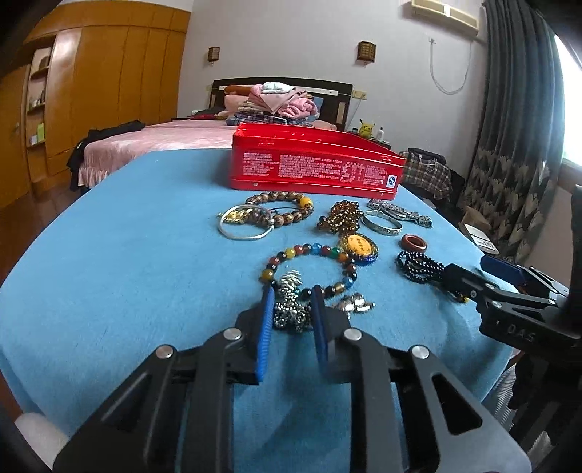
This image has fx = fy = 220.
> Tell me how far into the scene pixel (135, 273) sits, measured from the camera. Answer in inches. Answer in JSON.
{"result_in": 5.0}
> By how much does the camera's distance to pixel (172, 170) exceed its distance to pixel (119, 330)? Answer in inches. Answer in JSON.
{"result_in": 9.0}
> What's the difference between how far pixel (205, 232) is and how far pixel (370, 299) is from the camera? Answer in inches. Answer in JSON.
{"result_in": 1.6}
> Estimate the camera's range to pixel (340, 122). Answer in inches. Answer in JSON.
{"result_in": 84.5}
